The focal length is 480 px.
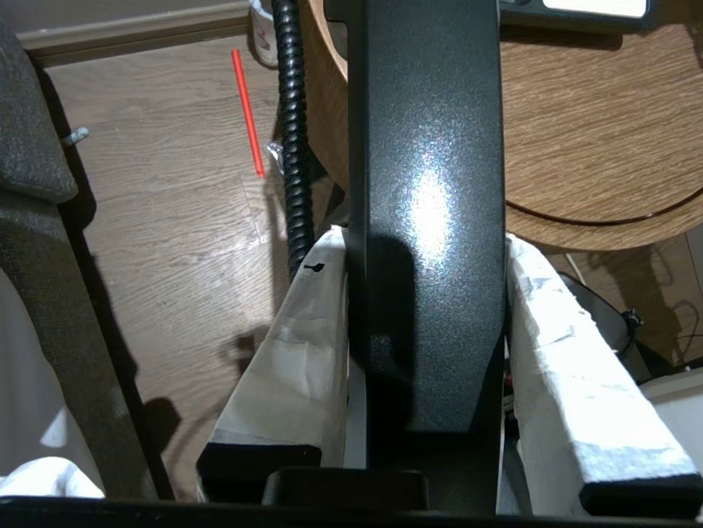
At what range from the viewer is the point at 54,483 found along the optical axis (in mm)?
304

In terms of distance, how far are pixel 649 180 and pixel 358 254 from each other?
1.016 feet

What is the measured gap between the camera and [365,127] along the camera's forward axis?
100 millimetres

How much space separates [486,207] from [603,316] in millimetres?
713

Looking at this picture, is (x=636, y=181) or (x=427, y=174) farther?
(x=636, y=181)

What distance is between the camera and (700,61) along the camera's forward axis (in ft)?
1.088

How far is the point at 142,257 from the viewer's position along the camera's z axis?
81.3 centimetres

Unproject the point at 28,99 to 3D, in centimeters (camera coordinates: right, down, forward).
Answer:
(-39.3, -20.0, 60.3)

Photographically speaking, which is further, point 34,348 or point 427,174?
point 34,348

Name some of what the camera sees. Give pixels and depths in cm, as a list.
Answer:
- thin red stick [247, 111]: 86.2 cm

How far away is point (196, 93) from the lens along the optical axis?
33.38 inches

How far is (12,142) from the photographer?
0.515 meters

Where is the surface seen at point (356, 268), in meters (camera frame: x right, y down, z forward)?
(0.001, 0.001, 0.099)

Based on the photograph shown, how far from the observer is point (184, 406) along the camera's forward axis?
81.1 cm

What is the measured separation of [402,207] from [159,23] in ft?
2.750

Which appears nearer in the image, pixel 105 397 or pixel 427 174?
pixel 427 174

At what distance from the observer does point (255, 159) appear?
0.859 metres

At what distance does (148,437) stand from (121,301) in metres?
0.229
